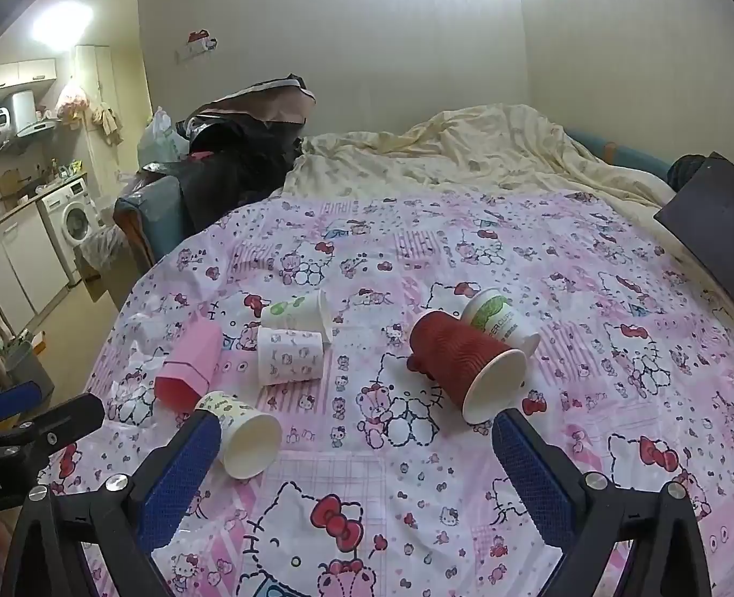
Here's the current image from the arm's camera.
Seen from the camera, the spot at pixel (443, 392) lies at a depth of 0.355 meters.
Going straight from the spot at pixel (519, 393) to the spot at pixel (209, 290) covers 0.519 meters.
Measured from the camera, the spot at pixel (569, 135) is 1.185 meters away.
